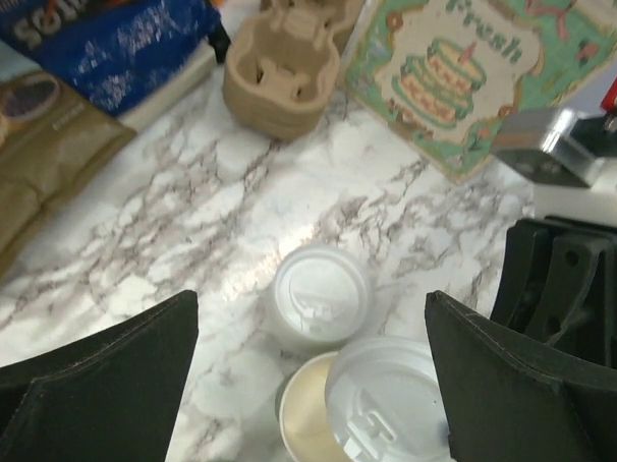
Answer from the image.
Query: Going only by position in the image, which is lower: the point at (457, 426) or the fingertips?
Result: The point at (457, 426) is lower in the image.
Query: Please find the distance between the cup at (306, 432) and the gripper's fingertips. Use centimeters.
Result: I'd put it at 17.9 centimeters.
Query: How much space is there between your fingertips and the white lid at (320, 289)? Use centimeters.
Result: Estimated at 21.9 centimeters.
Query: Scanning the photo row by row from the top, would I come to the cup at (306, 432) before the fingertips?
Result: No.
